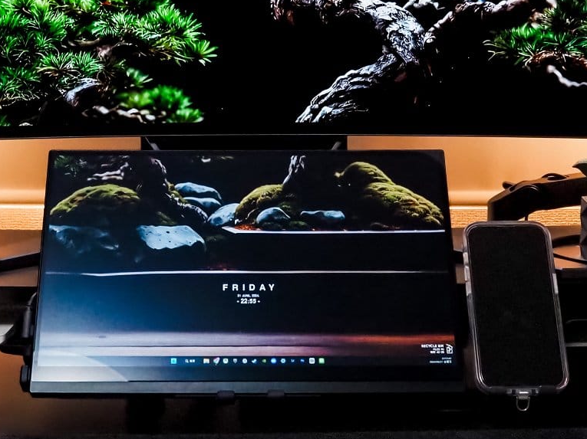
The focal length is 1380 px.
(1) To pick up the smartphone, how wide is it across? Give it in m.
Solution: 0.072 m
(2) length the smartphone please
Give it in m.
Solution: 0.149 m
